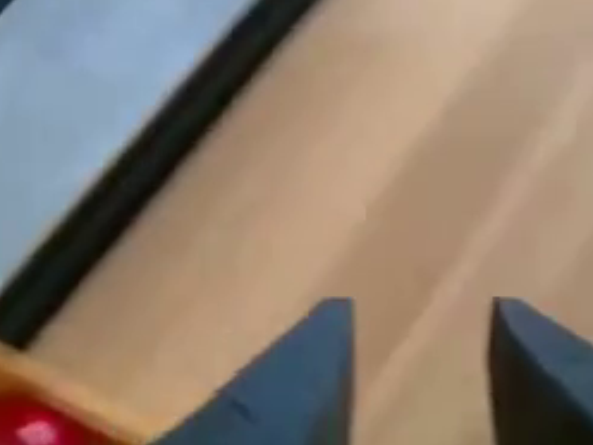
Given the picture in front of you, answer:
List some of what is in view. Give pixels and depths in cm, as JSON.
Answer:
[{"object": "red tomato", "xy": [13, 443], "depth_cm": 29.3}]

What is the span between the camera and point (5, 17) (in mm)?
1749

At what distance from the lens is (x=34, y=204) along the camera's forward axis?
148.1 cm

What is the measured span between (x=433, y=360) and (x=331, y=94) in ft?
0.49

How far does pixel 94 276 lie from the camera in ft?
1.27

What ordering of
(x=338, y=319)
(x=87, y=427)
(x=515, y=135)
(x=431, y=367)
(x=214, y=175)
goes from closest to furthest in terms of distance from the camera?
1. (x=338, y=319)
2. (x=87, y=427)
3. (x=431, y=367)
4. (x=515, y=135)
5. (x=214, y=175)

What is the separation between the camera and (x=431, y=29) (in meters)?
0.40

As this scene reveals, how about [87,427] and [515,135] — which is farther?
[515,135]

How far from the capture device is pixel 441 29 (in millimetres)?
402

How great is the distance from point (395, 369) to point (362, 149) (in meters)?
0.11

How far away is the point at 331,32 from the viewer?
0.42 metres

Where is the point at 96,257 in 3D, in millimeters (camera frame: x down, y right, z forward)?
(17, -97, 388)

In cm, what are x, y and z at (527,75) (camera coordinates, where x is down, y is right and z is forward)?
(-7.4, 11.6, 37.8)

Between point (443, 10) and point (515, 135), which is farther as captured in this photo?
point (443, 10)

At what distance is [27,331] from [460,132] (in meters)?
0.23

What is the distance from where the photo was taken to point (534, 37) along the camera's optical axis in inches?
15.25

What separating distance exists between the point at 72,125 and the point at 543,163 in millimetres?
1323

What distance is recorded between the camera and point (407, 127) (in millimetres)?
381
